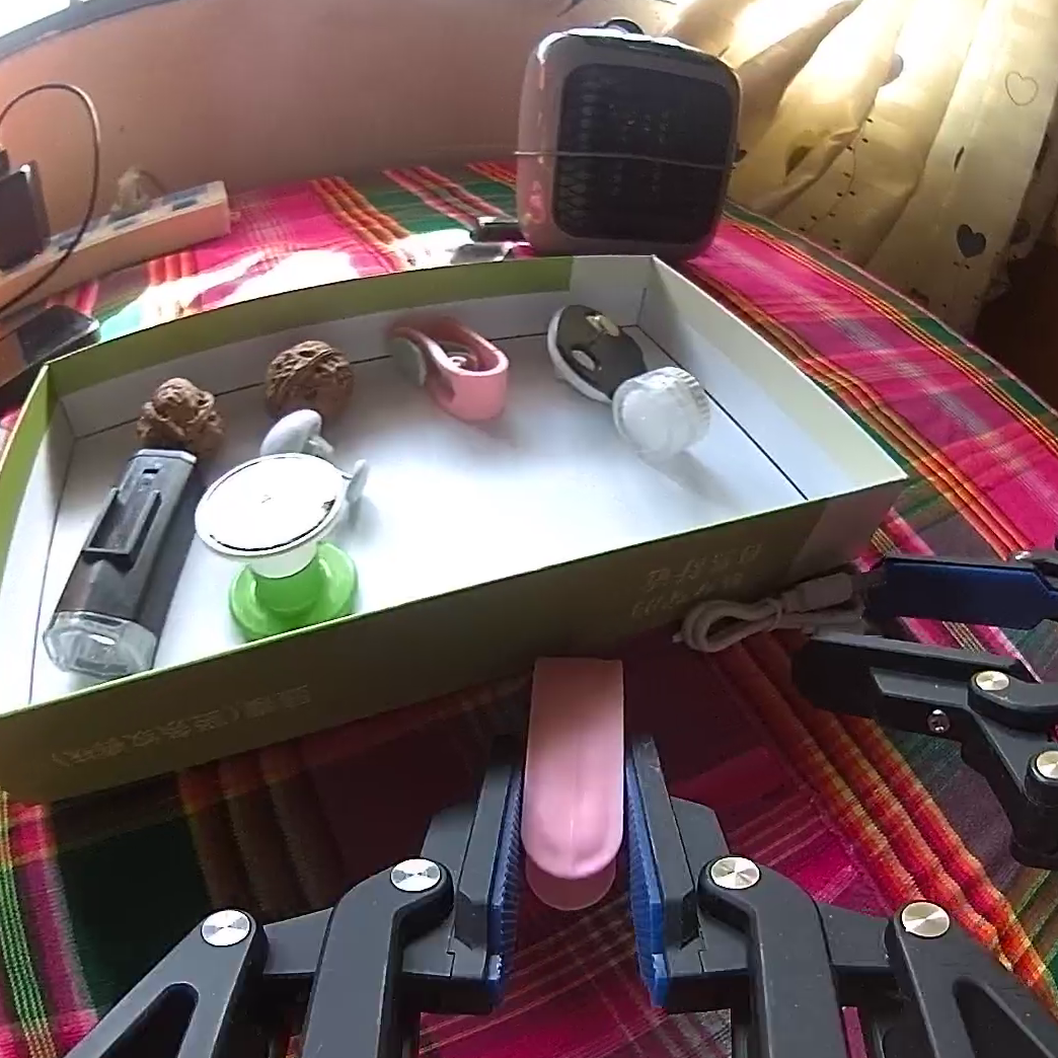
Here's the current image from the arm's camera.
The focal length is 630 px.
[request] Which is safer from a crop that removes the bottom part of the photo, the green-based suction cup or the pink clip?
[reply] the pink clip
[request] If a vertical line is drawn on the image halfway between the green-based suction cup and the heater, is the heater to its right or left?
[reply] right
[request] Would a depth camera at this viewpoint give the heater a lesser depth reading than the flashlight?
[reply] no
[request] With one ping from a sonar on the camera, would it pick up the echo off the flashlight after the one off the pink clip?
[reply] no
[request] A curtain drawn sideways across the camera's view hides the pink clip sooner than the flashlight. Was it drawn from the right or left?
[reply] right
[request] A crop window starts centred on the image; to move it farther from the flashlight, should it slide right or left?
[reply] right
